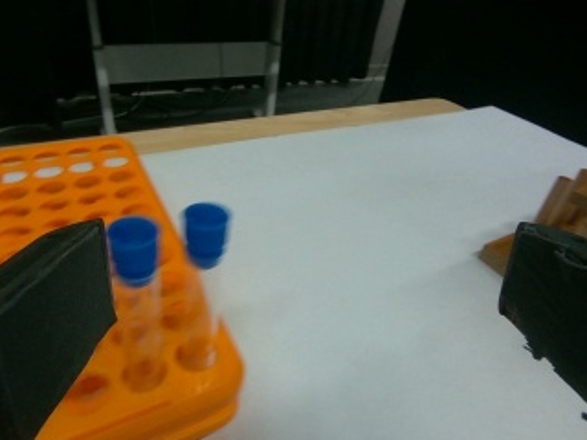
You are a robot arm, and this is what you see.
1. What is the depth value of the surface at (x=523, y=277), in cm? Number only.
8.2
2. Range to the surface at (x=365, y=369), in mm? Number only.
234
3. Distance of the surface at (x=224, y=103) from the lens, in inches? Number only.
84.8
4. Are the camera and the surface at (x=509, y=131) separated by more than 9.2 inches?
Yep.
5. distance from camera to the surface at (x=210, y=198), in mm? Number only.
350
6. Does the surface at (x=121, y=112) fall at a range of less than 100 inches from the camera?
Yep.
